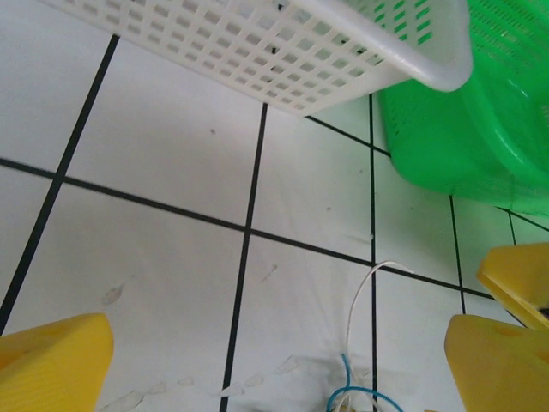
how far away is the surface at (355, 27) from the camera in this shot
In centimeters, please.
13.0 cm.

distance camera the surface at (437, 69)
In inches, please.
5.9 in.

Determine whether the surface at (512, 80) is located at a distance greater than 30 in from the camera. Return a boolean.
False

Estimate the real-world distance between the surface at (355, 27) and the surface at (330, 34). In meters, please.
0.020 m.

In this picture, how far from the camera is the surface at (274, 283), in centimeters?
19.8 cm.

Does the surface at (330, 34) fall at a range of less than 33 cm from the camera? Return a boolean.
True

